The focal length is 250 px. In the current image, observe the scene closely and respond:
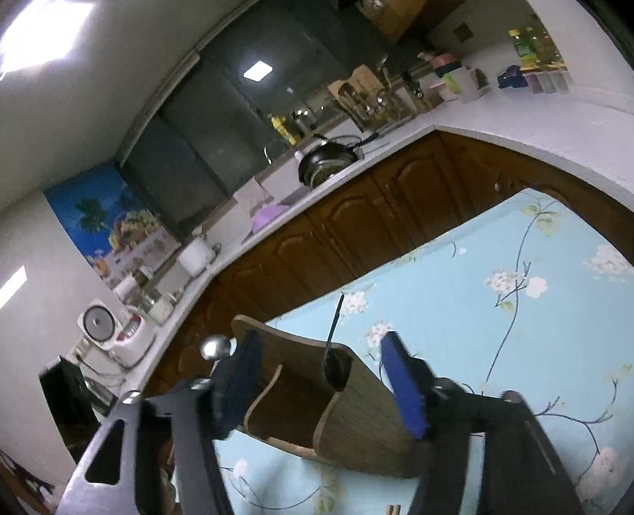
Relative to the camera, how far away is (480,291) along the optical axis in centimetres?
24.1

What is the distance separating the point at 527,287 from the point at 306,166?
1.07 m

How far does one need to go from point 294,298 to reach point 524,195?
117.7 cm

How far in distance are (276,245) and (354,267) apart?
1.258 feet

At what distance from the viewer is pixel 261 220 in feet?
4.32

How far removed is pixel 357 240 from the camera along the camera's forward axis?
1.10m

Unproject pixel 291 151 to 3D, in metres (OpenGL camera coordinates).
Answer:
(-0.150, 0.632, -1.403)

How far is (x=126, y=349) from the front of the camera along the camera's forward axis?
0.89 meters

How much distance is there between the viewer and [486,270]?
253 mm

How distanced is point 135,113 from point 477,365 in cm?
235.2

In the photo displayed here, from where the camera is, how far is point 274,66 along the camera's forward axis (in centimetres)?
129.0

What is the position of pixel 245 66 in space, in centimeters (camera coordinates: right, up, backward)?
(-48.5, 131.6, -129.6)

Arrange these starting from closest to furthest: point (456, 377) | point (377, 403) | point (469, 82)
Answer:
point (377, 403)
point (456, 377)
point (469, 82)

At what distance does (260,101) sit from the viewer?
1.42 metres

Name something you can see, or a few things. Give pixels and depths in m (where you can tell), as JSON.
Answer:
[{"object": "rice cooker", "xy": [113, 332], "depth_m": 1.027}, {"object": "spoon", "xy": [214, 346], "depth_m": 0.223}, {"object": "holder", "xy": [354, 405], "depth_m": 0.125}, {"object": "fork", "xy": [333, 328]}]

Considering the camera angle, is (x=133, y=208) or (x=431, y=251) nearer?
(x=431, y=251)

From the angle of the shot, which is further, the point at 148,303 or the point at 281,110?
the point at 281,110

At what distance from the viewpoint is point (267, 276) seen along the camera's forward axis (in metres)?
1.29
